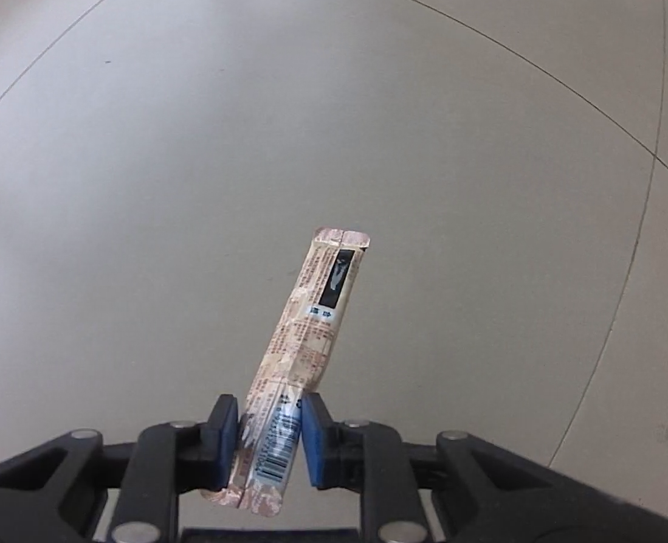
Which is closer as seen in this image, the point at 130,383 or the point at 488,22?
the point at 130,383

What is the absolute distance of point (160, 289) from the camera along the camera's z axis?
27.3 cm

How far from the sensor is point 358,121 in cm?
31.9

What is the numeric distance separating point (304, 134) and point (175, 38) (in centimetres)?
16.3

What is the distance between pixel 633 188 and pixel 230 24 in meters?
0.37

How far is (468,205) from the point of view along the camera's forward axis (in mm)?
300

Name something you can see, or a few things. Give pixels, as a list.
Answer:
- long tan snack packet (312,327)

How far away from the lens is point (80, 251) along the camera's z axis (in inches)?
11.00

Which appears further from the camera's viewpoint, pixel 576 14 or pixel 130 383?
pixel 576 14

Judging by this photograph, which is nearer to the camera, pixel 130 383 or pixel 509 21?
pixel 130 383

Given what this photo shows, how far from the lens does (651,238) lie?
0.30 metres

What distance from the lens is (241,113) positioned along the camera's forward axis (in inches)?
12.55

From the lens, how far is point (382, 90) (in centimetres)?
33.0

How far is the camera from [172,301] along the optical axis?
271 millimetres

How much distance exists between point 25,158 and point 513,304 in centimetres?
38.7

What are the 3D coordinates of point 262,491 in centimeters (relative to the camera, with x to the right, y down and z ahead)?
(-1.9, 6.2, 11.6)

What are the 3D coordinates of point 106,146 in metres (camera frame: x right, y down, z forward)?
(-0.171, -0.099, 0.308)

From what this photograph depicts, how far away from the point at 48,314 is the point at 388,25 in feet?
1.17
